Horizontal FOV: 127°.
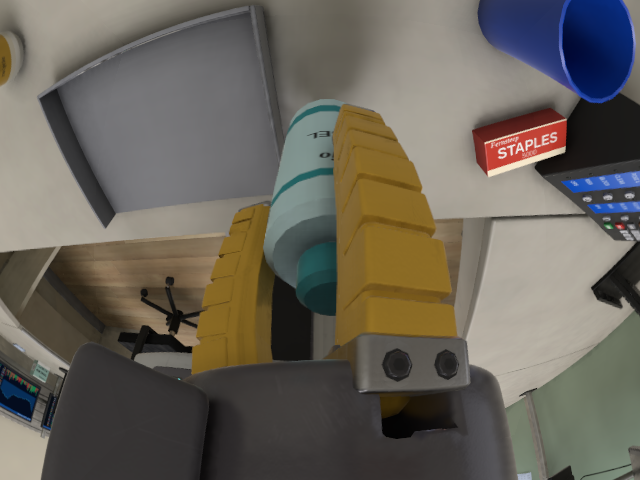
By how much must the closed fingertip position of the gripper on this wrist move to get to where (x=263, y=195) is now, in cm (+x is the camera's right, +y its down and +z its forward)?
(-6.7, -3.0, 17.0)

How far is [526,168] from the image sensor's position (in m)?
0.272

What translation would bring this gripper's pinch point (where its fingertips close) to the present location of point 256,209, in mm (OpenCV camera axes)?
(-37, 4, 0)

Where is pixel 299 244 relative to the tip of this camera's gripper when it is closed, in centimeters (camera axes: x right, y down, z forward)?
(-1.3, 2.0, -3.5)

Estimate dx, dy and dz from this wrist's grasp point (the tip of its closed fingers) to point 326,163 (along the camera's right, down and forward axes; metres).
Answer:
(-0.003, -0.011, -0.029)

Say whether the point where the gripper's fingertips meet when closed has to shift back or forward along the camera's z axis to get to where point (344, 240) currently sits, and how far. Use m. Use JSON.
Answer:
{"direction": "back", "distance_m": 0.076}

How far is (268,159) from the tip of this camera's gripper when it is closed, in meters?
0.158

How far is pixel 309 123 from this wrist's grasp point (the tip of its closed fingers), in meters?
0.046

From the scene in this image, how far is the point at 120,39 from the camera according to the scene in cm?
17.6

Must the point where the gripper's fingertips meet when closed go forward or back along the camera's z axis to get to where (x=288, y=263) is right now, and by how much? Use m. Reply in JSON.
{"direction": "back", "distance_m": 0.027}

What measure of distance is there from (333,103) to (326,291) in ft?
0.414

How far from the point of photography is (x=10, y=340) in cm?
104.4

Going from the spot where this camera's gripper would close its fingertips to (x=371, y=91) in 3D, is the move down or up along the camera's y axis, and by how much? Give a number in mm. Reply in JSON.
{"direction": "up", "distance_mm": 112}

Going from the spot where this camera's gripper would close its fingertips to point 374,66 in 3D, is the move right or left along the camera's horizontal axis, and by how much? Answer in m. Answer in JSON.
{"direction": "right", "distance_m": 0.041}

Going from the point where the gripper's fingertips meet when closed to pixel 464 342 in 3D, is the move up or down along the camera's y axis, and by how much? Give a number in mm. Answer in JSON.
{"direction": "down", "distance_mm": 36}

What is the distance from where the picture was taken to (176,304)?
185.2 centimetres

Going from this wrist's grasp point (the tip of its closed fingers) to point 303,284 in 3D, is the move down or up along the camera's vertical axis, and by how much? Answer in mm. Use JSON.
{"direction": "down", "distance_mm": 34}

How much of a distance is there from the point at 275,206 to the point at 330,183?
0.024 m

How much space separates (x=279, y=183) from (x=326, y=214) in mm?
37

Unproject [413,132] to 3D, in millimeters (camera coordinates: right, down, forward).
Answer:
(90, -104, 255)
